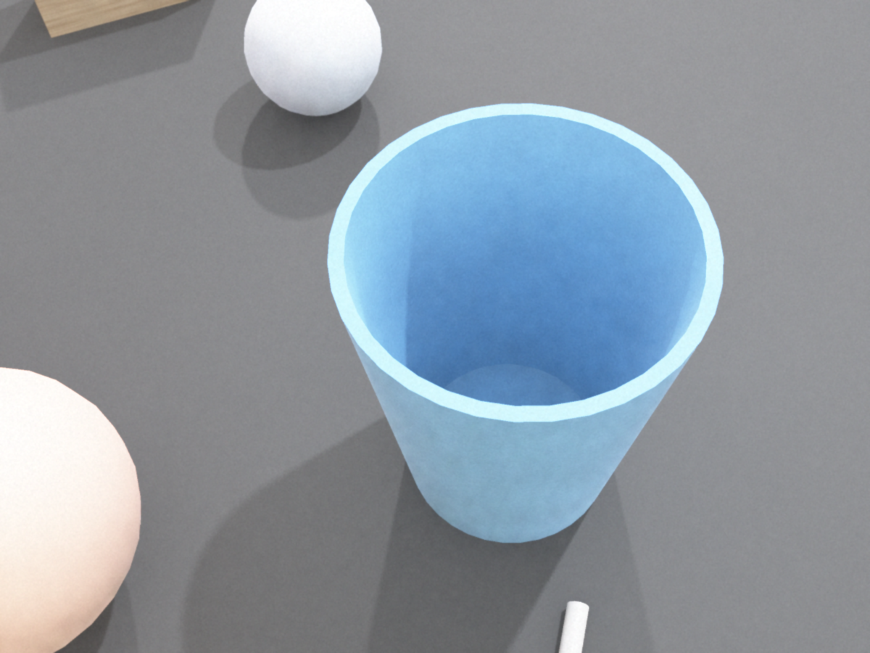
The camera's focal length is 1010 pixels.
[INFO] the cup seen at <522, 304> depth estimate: 256 millimetres.
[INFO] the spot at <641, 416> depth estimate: 192 millimetres.
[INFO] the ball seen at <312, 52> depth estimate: 299 millimetres.
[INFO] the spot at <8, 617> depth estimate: 199 millimetres.
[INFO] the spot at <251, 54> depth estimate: 307 millimetres.
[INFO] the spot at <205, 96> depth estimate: 338 millimetres.
